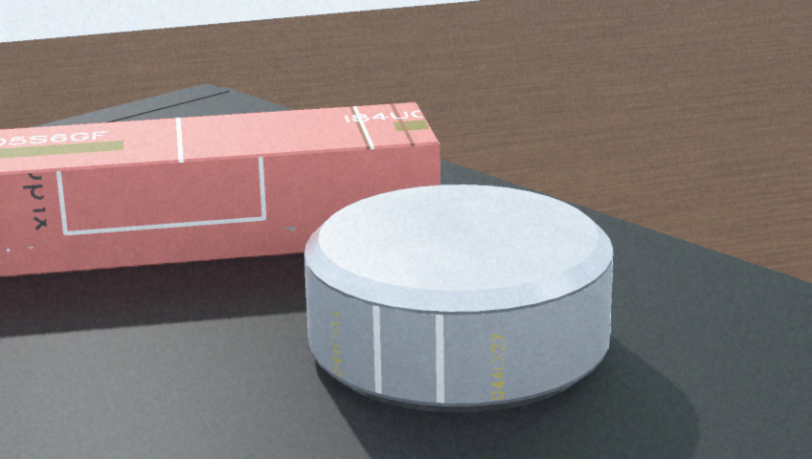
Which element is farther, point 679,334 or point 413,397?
point 679,334

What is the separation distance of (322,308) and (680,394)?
0.098 meters

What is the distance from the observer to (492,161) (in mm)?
3985

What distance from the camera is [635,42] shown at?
508.3 cm

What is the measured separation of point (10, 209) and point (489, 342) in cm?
17.5

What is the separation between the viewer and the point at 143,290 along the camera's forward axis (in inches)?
18.35

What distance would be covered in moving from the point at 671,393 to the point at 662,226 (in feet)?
10.440

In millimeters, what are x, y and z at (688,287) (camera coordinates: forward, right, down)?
(460, 87, 18)

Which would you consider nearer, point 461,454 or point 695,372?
point 461,454

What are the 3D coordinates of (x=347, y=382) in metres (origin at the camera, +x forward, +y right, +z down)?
(0.396, -0.016, 0.041)

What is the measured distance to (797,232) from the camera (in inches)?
136.98

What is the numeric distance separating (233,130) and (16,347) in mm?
110

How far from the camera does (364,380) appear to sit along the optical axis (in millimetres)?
391

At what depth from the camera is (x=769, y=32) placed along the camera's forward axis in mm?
5179

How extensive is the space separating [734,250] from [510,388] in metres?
3.092

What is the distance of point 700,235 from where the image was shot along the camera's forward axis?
347.4 cm

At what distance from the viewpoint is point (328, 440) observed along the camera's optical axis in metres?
0.378

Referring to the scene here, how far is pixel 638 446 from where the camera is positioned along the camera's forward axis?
0.372m

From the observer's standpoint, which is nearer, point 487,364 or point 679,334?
point 487,364

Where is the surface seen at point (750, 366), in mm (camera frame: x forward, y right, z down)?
(411, 95, 38)

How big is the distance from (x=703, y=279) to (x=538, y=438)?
0.371 ft
